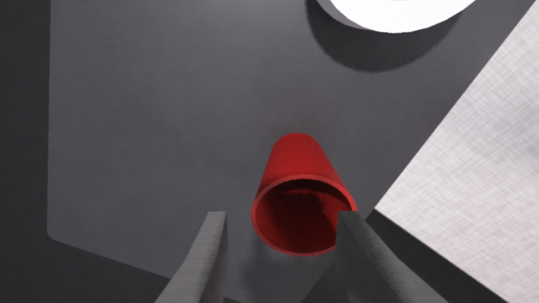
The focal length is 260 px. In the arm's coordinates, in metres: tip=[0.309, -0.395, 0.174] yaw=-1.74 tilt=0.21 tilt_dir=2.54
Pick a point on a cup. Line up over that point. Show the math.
Cup: pixel (300, 202)
Where the gripper would land: (281, 115)
Offset right in the picture ≈ 0.019 m
Offset up in the picture ≈ -0.067 m
Picture right, in the arm's axes = (cos(yaw), sin(yaw)) = (cos(-1.74), sin(-1.74)) = (-0.168, -0.986)
Picture up, in the arm's axes = (-sin(yaw), cos(yaw)) = (0.986, -0.168)
Move = offset right · picture right + offset up · picture up = 0.019 · (-0.168, -0.986) + (-0.067) · (0.986, -0.168) = (-0.069, -0.007) m
Goal = tip + move = (0.309, -0.395) + (-0.069, -0.007) = (0.240, -0.402) m
Distance to move = √((-0.069)² + (-0.007)²) = 0.069 m
Lined up already (within 0.02 m)? 0.069 ≥ 0.02, so no
